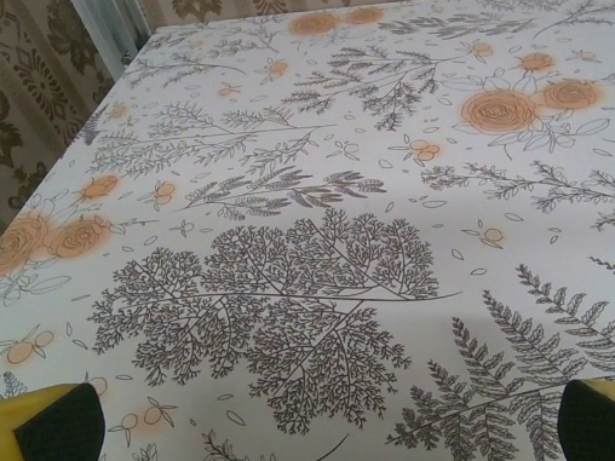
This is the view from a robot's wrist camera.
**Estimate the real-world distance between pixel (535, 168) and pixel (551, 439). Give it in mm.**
about 130 mm

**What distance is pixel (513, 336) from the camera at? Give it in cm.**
about 17.4 cm

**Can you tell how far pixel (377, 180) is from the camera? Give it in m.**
about 0.243 m

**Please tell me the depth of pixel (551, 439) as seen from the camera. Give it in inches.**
about 5.8 in

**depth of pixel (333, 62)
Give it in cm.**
about 33.2 cm

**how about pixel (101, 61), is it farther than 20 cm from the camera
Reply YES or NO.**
YES

